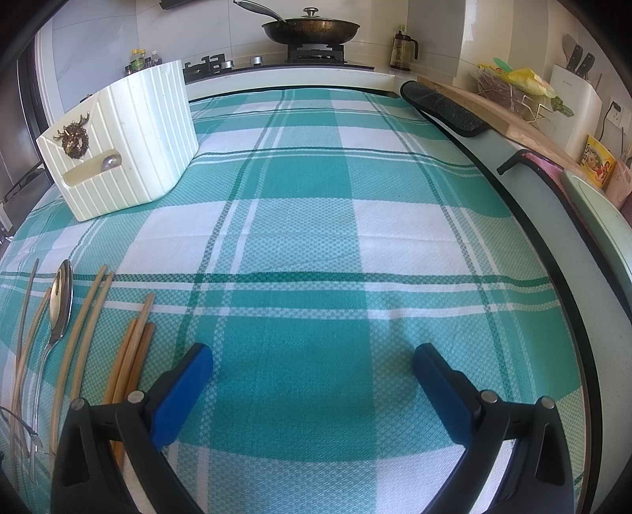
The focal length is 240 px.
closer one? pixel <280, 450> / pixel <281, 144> Going with pixel <280, 450>.
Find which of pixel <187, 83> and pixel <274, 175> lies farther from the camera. It would be pixel <187, 83>.
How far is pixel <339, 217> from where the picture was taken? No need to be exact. 17 centimeters.
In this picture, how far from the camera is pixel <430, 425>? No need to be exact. The depth is 9 centimeters.
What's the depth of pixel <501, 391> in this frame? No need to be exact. 9 centimeters from the camera.
